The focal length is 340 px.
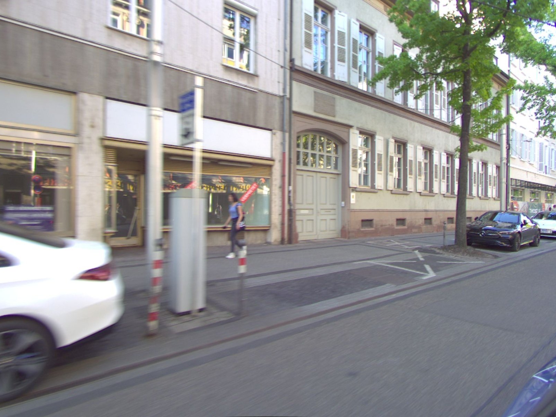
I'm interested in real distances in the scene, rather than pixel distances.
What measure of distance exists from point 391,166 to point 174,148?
10902 millimetres

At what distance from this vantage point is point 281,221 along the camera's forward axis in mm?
11933

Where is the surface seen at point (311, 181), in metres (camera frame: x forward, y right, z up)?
(13.49, 1.32, 1.00)

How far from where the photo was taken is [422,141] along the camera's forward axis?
1858 centimetres

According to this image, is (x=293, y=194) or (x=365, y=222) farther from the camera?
(x=365, y=222)

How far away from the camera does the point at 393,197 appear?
16708mm

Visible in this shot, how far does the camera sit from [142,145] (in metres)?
8.65

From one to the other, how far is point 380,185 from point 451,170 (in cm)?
835

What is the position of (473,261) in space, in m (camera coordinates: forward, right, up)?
(10.06, 5.59, -1.45)

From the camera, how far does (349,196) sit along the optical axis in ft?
47.6

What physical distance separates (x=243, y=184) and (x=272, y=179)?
5.48ft

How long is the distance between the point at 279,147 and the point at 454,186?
14.5 meters

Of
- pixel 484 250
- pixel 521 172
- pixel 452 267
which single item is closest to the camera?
pixel 452 267

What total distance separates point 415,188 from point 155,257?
15.5 meters

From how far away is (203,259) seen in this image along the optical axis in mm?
8526

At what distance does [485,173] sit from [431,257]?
732 inches

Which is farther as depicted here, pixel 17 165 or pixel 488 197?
pixel 488 197

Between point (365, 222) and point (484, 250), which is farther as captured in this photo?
point (365, 222)

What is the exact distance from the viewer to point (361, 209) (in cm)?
1496

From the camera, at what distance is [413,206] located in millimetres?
17965

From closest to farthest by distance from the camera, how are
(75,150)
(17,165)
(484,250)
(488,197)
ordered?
(75,150) → (484,250) → (17,165) → (488,197)

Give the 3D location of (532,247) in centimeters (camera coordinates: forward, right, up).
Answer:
(1377, 987, -145)

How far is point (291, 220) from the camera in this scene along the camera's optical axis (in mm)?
12003
